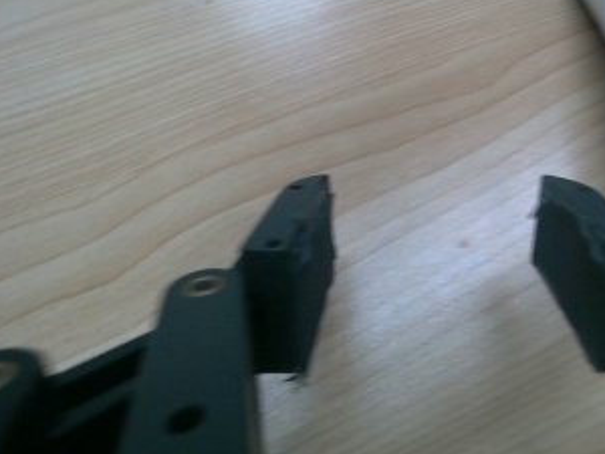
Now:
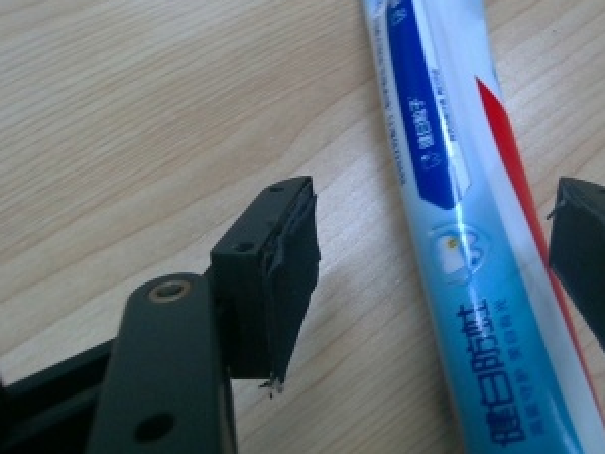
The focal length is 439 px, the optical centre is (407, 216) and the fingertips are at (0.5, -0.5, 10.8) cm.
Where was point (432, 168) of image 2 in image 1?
out of view
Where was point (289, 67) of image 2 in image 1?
[500, 16]
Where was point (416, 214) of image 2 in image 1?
out of view
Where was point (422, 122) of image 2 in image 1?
out of view
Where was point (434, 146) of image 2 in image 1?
out of view
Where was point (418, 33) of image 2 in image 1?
out of view
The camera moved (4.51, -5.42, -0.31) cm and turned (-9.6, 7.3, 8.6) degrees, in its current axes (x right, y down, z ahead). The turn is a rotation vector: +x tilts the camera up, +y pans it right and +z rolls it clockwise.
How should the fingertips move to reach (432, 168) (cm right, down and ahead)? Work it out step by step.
Same point in image 1: out of view, so can't triangulate
Depth by eye ≈ 11.4 cm
Right of the camera = (x - centre x) × depth / focal length = (432 - 407) × 11.4 / 439 = 0.6 cm
Down from the camera = (y - centre y) × depth / focal length = (168 - 216) × 11.4 / 439 = -1.2 cm
From the fingertips = (right, down, depth) - fingertips = (0.6, -1.2, 11.4) - (0.5, -0.5, 10.8) = (0.1, -0.7, 0.6) cm
Would closing now pinch that exact spot? maybe
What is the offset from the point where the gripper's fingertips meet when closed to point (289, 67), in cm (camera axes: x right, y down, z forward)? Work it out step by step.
Same point in image 1: (500, 16)
Lens distortion: small
With the camera's turn undone = (500, 16) rotated by (9.6, -7.3, -8.6) degrees = (410, -86)
Parallax in y = -86 - 67 = -153 px
Pixels from centre = -86 - 216 = -302 px
Depth = (focal length × move down - pixels from centre × move ahead) / parallax = (439 × (-5.42) - (-302) × (-0.31)) / (-153) = (-2379.38 - 93.62) / (-153) = -2473 / (-153) = 16.2 cm
Right of the camera = (x - centre x) × depth / focal length = (289 - 407) × 16.2 / 439 = -4.4 cm
Down from the camera = (y - centre y) × depth / focal length = (67 - 216) × 16.2 / 439 = -5.5 cm
From the fingertips = (right, down, depth) - fingertips = (-4.4, -5.5, 16.2) - (0.5, -0.5, 10.8) = (-4.9, -5.0, 5.4) cm
Would closing now pinch that exact spot? no
